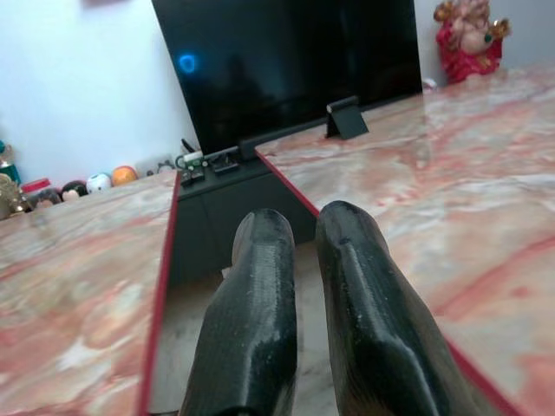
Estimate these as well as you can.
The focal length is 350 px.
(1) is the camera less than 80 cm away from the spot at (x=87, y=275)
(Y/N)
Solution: Y.
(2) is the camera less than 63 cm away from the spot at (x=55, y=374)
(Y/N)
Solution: Y.
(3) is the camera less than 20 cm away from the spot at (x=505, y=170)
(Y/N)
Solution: N.
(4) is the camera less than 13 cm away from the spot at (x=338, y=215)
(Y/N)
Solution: Y.
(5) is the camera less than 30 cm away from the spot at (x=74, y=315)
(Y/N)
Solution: N.
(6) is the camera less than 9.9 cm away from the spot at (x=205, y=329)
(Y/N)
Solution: Y.
